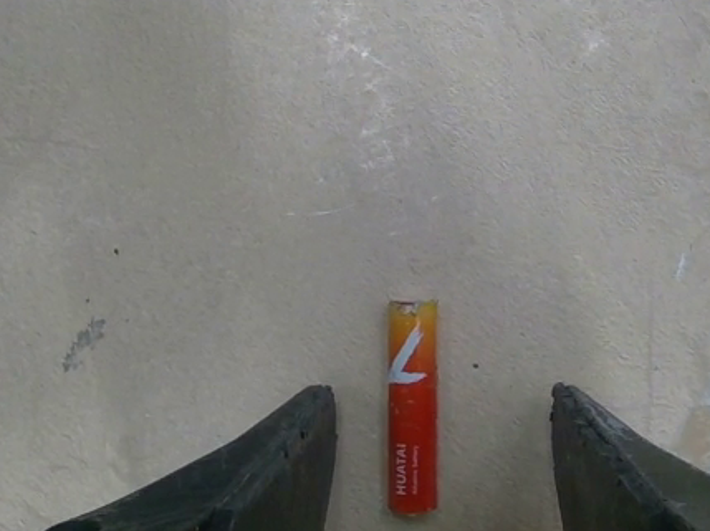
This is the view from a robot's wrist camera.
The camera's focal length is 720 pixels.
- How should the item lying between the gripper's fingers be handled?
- Grip the battery gently around its sides, and avoid crushing or puncturing it.
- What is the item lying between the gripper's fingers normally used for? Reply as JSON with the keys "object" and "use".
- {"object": "battery", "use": "powering small electronic devices"}
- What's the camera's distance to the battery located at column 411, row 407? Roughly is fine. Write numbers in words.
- fifteen centimetres
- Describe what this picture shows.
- A red and orange HUATAI battery lies on a scuffed, greyish-beige surface, with two dark gripper fingers reaching in from the bottom of the view.
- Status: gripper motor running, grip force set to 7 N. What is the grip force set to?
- The grip force is set to 7 N.
